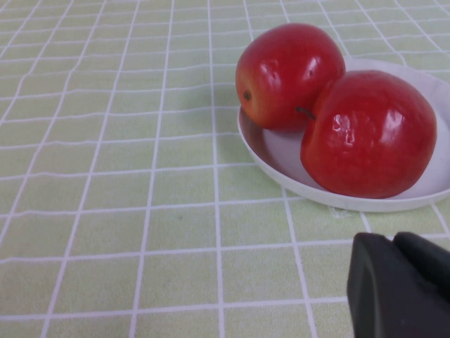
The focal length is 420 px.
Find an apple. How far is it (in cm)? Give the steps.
Position in the image: (369, 141)
Opposite edges: (349, 195), (393, 75)
Apparent size = √((393 - 349)² + (195 - 75)²) = 128 px
Actual size ≈ 8.0 cm
Depth = focal length · actual size / apparent size = 420 · 8.0 / 128 = 26.2 cm
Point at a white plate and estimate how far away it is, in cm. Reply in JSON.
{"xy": [275, 151], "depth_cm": 33.2}
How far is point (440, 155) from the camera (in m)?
0.319
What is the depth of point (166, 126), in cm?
36.9
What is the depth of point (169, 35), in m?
0.506
